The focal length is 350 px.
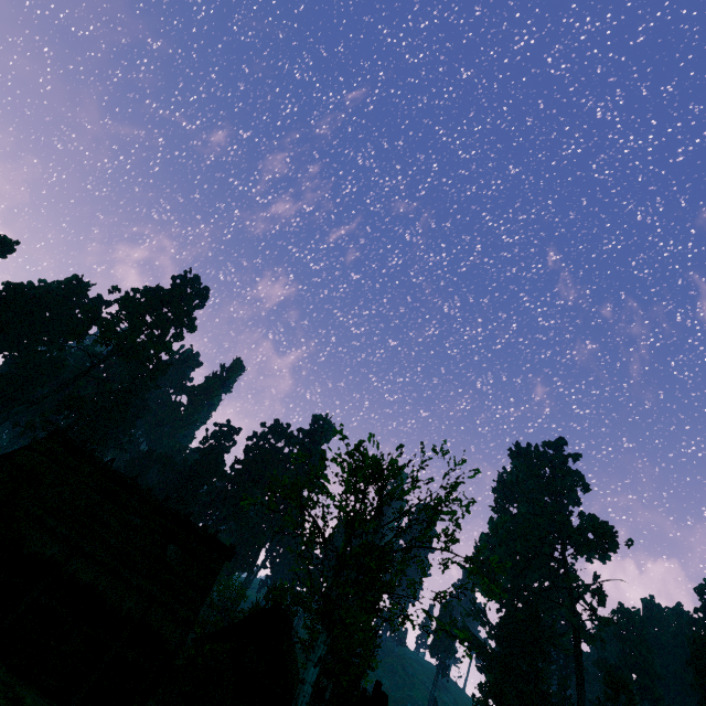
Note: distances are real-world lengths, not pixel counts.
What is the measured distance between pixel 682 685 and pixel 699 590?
18.0 m

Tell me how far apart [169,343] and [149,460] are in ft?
83.4

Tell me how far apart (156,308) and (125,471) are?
3342cm

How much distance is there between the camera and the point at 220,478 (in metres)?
76.2

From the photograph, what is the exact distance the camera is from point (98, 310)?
73.6 meters

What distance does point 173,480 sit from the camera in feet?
249

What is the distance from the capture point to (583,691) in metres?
52.9

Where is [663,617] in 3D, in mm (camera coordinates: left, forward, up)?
(-70265, 79875, -59781)

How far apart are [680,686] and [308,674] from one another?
4033 inches

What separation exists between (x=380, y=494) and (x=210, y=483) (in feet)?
222

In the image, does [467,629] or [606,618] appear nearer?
[606,618]

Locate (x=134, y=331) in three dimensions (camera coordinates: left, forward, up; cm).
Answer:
(4044, 6519, 397)

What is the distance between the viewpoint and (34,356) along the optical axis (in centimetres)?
6444

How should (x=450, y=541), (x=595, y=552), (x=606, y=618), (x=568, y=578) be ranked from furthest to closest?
(x=595, y=552) > (x=568, y=578) > (x=606, y=618) > (x=450, y=541)

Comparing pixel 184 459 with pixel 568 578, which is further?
pixel 184 459

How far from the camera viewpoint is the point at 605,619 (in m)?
50.4

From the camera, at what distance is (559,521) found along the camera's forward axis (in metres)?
64.0

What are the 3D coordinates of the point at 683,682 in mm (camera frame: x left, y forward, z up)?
(-64814, 69250, -64597)

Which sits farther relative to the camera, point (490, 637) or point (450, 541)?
point (490, 637)

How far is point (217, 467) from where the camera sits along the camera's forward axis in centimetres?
7669

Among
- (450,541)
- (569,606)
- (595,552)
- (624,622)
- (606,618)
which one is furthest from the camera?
(624,622)

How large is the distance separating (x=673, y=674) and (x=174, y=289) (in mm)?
132550

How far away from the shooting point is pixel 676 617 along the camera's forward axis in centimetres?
7838
